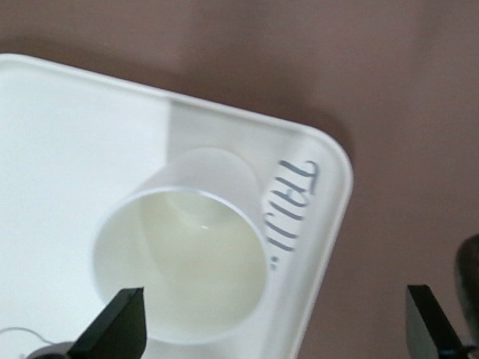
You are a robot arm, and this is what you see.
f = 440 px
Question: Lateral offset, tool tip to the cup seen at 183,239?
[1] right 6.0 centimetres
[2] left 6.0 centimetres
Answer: 2

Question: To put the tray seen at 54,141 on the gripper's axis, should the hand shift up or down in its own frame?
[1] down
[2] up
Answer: 2

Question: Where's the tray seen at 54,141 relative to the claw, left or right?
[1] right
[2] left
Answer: 2

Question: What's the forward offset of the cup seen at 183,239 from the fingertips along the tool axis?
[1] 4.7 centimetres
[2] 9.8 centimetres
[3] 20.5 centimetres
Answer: 2

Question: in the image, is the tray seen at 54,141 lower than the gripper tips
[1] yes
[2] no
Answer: 2

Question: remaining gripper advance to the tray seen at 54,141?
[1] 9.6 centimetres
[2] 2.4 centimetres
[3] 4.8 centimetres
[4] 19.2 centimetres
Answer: 1

